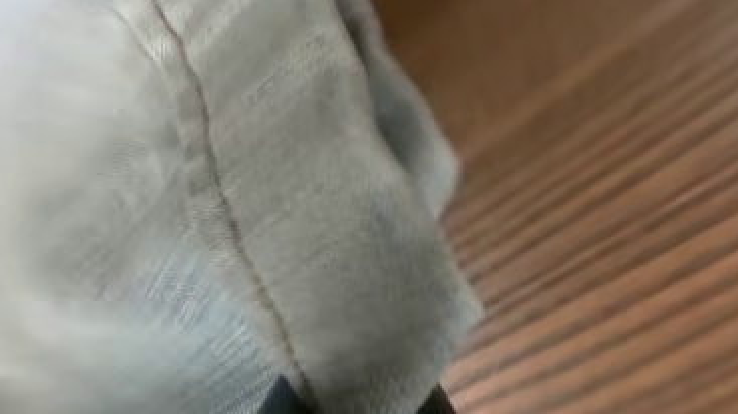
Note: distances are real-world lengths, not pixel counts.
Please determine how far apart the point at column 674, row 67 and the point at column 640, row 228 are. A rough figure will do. ~3 cm
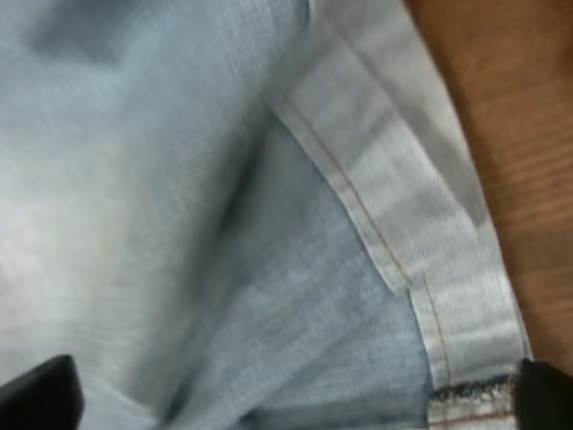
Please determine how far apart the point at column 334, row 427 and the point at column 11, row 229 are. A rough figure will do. ~18 cm
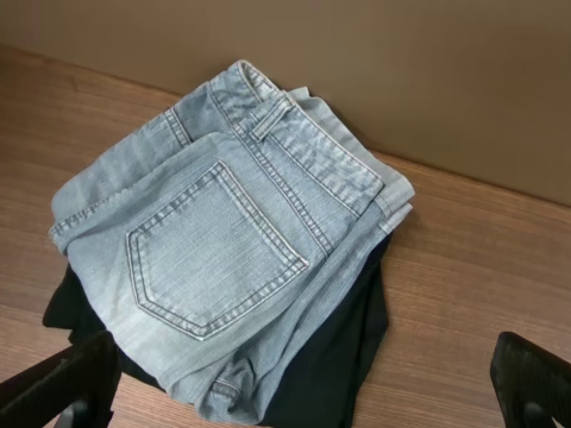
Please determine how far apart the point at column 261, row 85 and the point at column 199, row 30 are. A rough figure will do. ~7 cm
